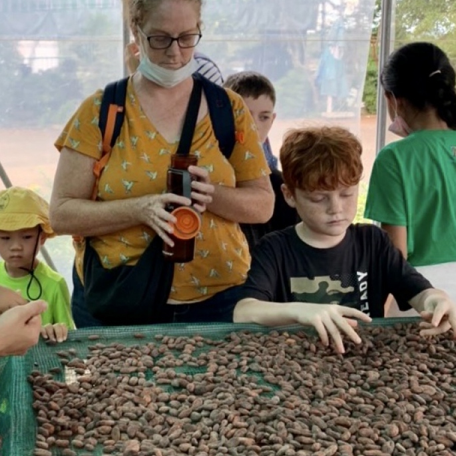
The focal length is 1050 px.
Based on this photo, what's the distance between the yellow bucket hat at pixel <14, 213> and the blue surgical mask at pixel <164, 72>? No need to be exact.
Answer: 0.7 metres
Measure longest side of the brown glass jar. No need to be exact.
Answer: 0.2 metres
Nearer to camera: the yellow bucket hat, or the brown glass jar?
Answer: the brown glass jar
